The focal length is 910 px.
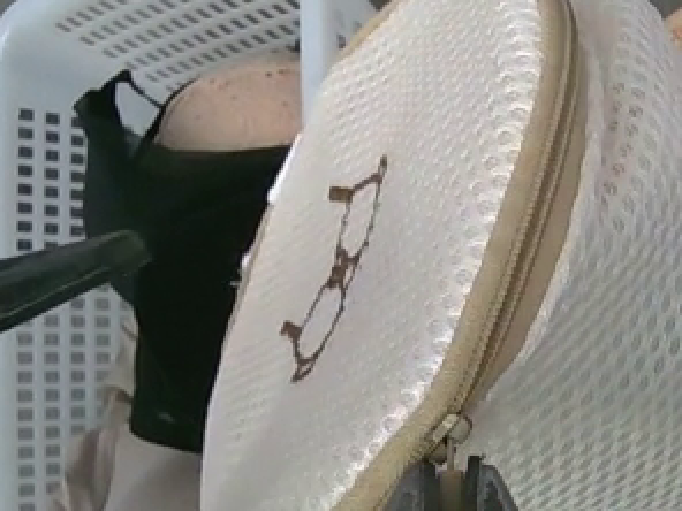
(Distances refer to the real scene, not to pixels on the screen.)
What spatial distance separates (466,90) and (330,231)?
0.168ft

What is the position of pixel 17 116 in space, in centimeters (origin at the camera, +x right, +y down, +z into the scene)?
(-17.6, -7.5, 54.0)

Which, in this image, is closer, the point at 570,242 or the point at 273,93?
the point at 570,242

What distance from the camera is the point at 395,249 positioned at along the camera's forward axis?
6.93 inches

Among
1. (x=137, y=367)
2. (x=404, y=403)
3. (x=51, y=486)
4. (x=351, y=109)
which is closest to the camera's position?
(x=404, y=403)

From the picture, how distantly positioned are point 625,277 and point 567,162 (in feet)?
0.077

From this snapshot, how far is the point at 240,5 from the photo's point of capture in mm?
465

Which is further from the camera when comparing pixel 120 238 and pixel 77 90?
pixel 77 90

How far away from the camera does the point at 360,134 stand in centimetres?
21.4

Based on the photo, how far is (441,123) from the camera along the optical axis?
0.179 meters

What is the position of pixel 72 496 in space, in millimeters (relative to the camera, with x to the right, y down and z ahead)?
(-143, 130, 497)

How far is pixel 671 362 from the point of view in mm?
169

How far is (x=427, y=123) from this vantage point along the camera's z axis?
0.606 feet

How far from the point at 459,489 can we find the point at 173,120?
1.176 ft

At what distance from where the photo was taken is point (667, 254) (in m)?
0.160

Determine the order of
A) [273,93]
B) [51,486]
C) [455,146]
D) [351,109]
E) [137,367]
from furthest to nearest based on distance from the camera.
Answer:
[51,486]
[273,93]
[137,367]
[351,109]
[455,146]

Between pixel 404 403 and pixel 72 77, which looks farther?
pixel 72 77

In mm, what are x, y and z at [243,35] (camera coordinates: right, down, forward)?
(-48, -111, 490)

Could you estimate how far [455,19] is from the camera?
191mm

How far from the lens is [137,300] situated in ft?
1.237

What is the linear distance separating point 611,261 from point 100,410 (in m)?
0.439

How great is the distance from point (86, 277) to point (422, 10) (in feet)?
0.322

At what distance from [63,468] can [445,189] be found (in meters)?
0.401
